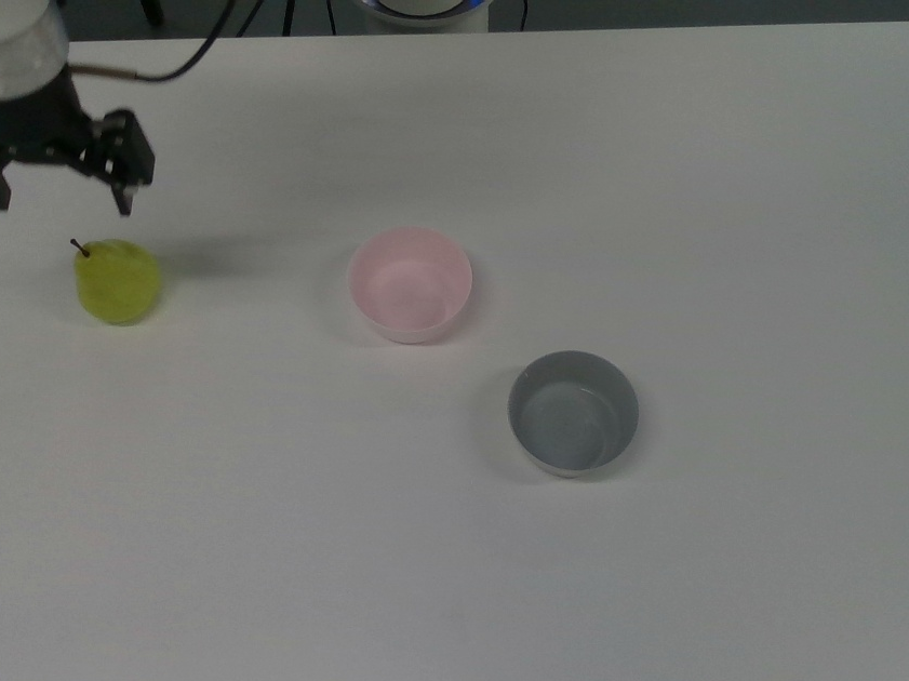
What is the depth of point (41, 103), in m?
0.628
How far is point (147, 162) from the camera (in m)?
0.733
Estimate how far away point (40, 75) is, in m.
0.603
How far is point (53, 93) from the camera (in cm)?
63.1
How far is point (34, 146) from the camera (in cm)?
68.9
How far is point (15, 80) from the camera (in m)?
0.593
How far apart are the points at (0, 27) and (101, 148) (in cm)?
16.2
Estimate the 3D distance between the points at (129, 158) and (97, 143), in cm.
3.5
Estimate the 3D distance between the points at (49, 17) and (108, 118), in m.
0.106
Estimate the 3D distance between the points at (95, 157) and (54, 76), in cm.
9.3
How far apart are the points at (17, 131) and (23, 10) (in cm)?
10.0
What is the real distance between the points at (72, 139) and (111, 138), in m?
0.028
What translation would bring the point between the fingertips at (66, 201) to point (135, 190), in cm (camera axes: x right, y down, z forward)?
5.9, -0.7, -0.9
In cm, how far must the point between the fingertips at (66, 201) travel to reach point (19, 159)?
6.8
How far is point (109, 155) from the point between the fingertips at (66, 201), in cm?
6.9
